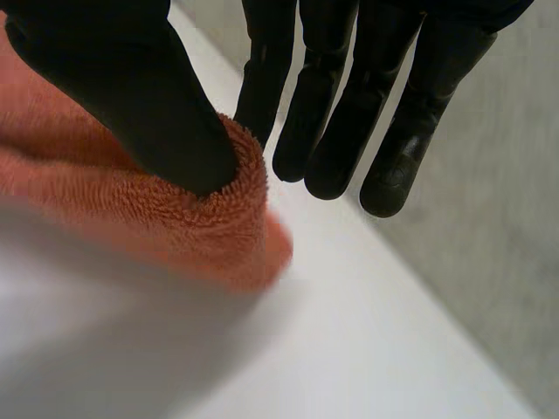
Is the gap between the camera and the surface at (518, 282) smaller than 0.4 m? Nope.
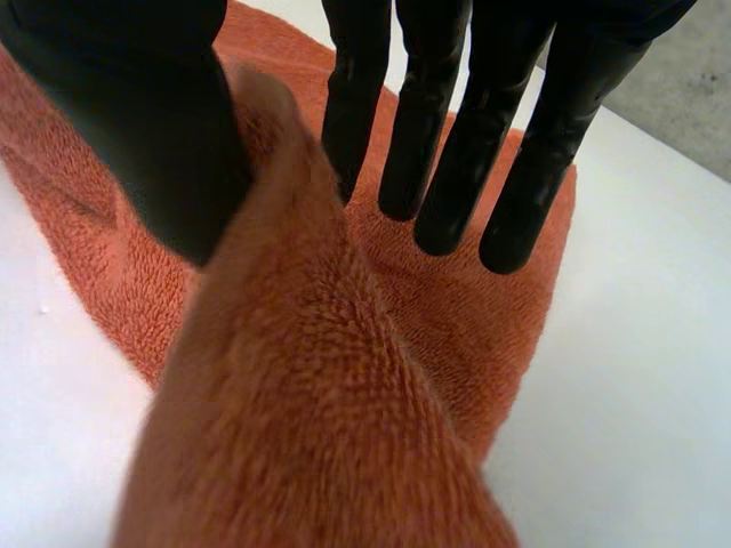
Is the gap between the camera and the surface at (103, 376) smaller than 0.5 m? Yep.
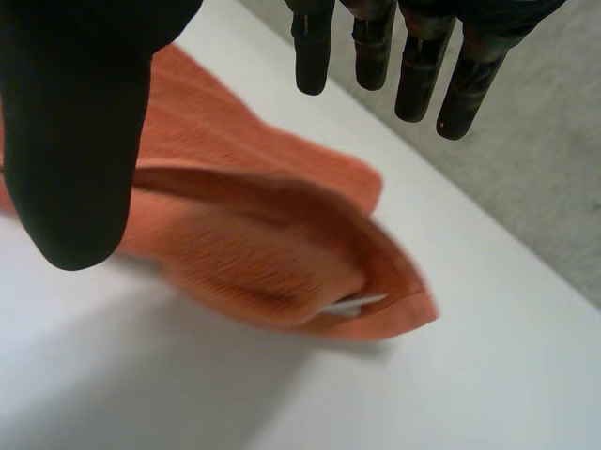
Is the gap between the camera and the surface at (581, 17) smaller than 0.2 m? Nope.
